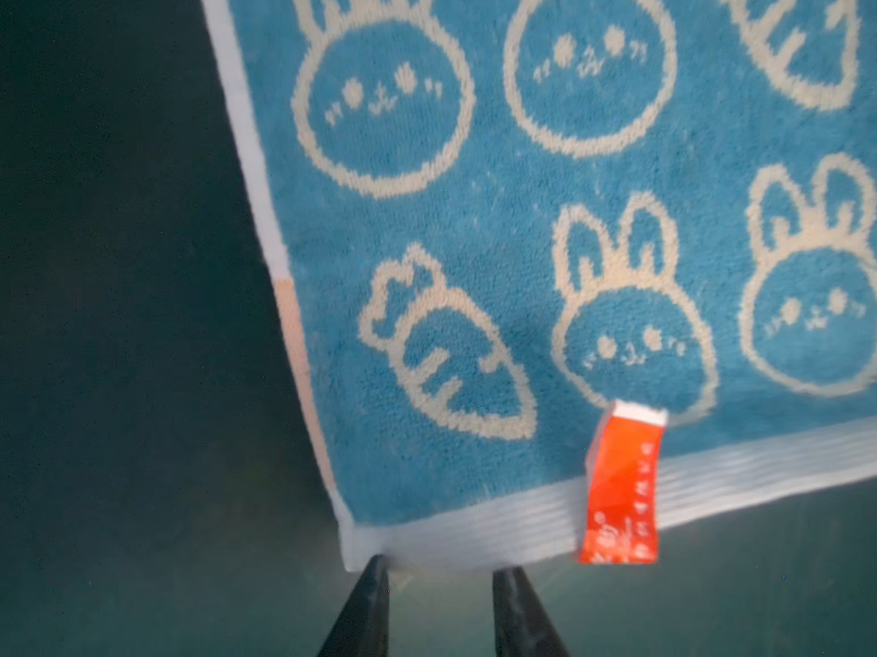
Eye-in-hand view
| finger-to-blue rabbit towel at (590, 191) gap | 10.4 centimetres. |
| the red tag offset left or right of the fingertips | Right 4.9 centimetres. |
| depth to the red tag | 9.9 centimetres. |
